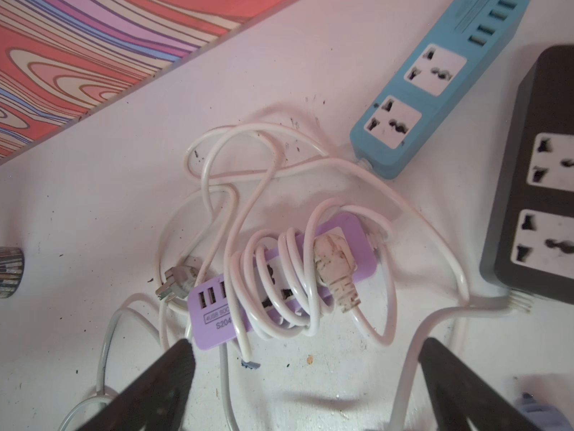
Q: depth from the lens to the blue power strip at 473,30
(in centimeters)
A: around 20.2 centimeters
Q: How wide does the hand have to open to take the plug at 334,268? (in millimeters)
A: around 26 millimeters
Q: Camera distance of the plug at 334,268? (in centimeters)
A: around 15.6 centimeters
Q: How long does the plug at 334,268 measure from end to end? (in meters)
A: around 0.051 meters
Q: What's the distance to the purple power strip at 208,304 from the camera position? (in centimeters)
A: around 20.8 centimeters
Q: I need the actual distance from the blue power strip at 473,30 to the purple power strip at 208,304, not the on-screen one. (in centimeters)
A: around 31.2 centimeters
